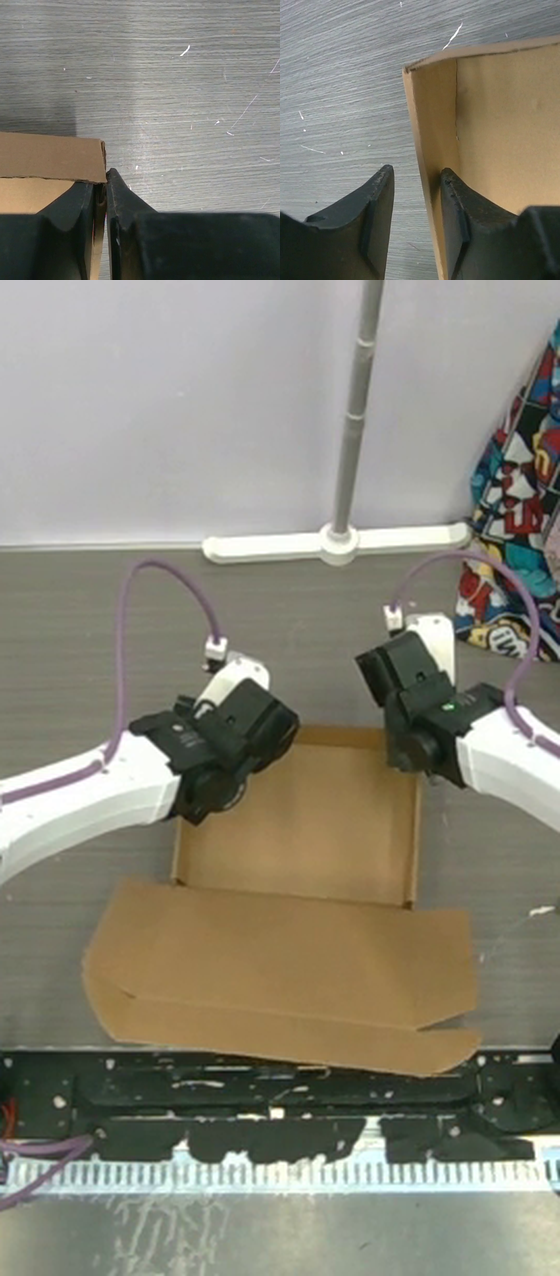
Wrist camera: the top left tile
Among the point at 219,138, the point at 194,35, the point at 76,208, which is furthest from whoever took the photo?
the point at 219,138

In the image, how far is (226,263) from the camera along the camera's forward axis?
32mm

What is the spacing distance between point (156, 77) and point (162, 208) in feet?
0.41

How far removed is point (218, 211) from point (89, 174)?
0.605ft

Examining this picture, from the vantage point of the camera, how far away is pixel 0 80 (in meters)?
0.19

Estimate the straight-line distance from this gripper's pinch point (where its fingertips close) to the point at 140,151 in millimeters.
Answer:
91

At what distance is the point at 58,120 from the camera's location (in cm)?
21.0

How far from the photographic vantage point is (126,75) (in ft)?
0.72

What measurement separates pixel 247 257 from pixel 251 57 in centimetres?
25.0

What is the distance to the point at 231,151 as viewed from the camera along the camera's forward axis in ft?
0.85

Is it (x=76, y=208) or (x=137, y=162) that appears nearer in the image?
(x=76, y=208)

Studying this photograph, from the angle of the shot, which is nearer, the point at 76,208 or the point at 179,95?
the point at 76,208

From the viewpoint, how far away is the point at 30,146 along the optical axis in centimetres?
14.3

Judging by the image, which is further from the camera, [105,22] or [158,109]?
[158,109]

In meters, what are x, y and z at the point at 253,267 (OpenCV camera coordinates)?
(0.013, 0.015, 0.032)

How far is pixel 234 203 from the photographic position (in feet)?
0.89

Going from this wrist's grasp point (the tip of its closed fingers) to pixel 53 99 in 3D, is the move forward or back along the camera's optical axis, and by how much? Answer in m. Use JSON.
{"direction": "forward", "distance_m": 0.059}

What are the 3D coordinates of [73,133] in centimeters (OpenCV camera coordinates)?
(-5.8, -0.5, 21.5)

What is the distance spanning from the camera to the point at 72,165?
0.425 feet

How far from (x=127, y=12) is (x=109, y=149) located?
0.12m

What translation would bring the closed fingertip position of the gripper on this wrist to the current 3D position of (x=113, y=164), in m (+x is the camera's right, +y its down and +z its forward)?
(0.000, 0.003, 0.082)

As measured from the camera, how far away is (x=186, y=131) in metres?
0.24

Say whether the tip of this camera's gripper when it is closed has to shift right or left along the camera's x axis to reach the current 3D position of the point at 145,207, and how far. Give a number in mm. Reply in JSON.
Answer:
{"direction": "right", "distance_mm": 26}

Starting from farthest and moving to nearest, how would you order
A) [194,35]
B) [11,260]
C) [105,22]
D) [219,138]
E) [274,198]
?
[274,198]
[219,138]
[194,35]
[105,22]
[11,260]

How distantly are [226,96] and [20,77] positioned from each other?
18.6 centimetres

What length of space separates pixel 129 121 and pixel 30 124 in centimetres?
8.6

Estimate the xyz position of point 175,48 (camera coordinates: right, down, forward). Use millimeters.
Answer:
(30, -80, 228)
